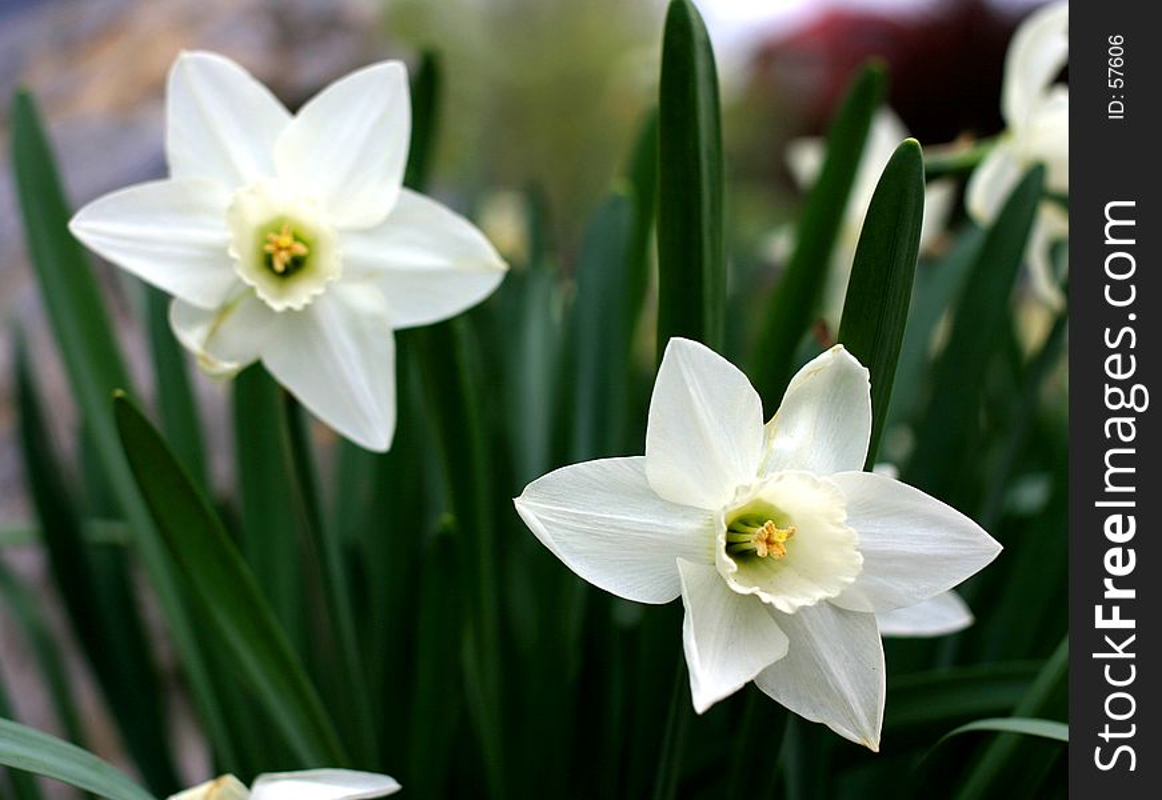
* **the green leaf blade @ (228, 592) distance to camera:** 281 mm
* **d_depth(the flower stem @ (331, 588), the daffodil petal @ (615, 528)):** 82 mm
* **true distance the daffodil petal @ (615, 528) to the flower stem @ (331, 588):** 101 mm
* **the narrow green leaf @ (96, 391) ↔ the green leaf blade @ (228, 592) distance:** 77 mm
* **the narrow green leaf @ (96, 391) distance from lens:** 336 mm
* **the point at (594, 435) camera range:** 373 mm
* **the point at (782, 478) / the point at (594, 435) distance:** 133 mm
